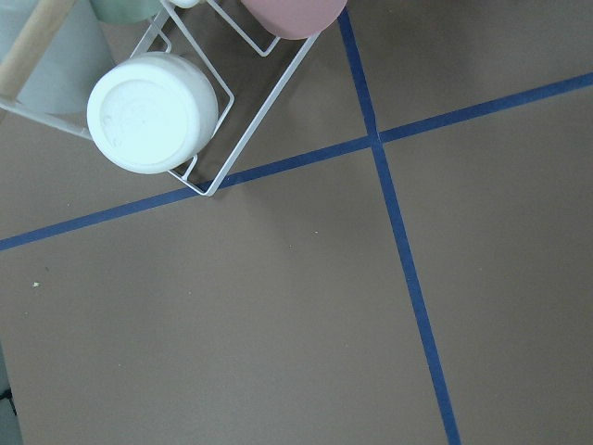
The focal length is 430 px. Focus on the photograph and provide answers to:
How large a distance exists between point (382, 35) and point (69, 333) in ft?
1.271

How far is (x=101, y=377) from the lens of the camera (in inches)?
15.75

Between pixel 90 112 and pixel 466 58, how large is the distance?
0.285 metres

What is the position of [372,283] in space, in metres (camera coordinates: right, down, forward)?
(0.064, 0.049, 0.362)

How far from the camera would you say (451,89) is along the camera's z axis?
0.350 meters

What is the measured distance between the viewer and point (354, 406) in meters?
0.365

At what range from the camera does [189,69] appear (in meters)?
0.252

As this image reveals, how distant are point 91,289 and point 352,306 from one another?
0.791 feet

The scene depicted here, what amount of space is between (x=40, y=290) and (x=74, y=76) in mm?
226

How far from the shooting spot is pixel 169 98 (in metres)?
0.219

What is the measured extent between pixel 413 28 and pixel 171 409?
1.283 ft

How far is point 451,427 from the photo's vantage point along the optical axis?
353 mm

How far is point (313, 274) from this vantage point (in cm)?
36.9

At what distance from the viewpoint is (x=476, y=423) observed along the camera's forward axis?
35.0cm

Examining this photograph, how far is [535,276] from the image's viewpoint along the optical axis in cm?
34.2

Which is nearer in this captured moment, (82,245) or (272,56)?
(272,56)

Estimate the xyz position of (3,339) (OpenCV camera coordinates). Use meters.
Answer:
(-0.285, 0.111, 0.416)

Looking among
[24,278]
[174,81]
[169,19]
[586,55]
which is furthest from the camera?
[24,278]

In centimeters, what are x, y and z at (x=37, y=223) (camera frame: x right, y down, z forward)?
(-24.7, -0.1, 40.9)

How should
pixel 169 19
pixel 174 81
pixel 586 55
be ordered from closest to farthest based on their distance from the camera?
pixel 174 81 → pixel 586 55 → pixel 169 19

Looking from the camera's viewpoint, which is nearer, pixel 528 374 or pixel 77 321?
pixel 528 374

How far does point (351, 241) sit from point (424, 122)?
11.4cm

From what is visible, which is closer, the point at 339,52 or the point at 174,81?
the point at 174,81
